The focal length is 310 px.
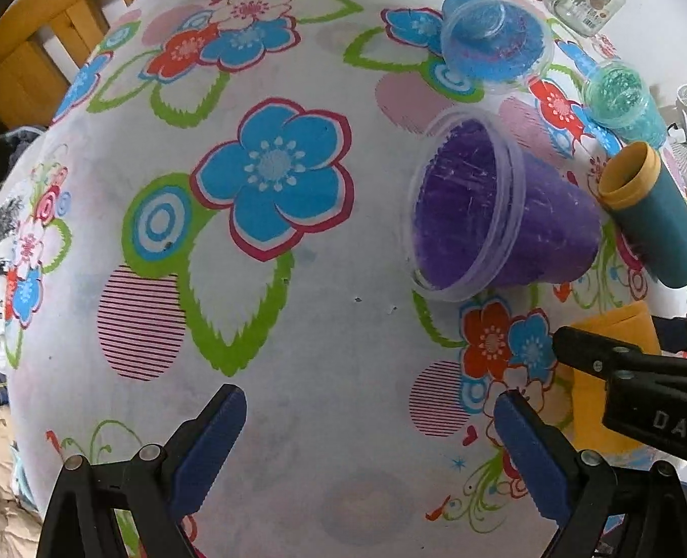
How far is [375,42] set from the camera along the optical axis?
6.95 inches

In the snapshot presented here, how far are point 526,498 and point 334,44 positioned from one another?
32.0 cm

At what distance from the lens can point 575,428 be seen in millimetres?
130

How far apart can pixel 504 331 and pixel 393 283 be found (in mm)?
64

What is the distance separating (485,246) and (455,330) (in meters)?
0.066

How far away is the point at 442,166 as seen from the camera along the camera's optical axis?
0.433 ft

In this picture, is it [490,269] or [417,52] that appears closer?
[490,269]

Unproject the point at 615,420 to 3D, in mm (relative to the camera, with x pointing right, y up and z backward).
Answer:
(91, -46, -65)

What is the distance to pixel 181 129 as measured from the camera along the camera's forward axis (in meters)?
0.152

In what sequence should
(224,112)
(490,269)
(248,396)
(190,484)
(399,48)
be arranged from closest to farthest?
(190,484), (490,269), (248,396), (224,112), (399,48)

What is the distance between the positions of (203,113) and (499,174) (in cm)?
16.6

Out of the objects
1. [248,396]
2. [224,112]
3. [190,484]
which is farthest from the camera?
[224,112]

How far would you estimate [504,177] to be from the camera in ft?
0.255

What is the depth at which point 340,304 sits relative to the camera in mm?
140

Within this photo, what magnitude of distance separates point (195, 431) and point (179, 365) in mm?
61

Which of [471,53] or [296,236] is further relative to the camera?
[471,53]

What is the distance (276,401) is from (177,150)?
14.5 centimetres

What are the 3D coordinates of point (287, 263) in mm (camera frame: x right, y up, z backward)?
(-26, 7, -142)

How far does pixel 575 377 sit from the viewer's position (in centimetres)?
13.3

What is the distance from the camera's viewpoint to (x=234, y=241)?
14.2 centimetres

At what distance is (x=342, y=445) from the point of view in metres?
0.127

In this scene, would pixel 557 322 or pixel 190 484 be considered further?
pixel 557 322

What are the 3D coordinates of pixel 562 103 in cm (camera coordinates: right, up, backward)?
(18.2, 15.6, -18.5)
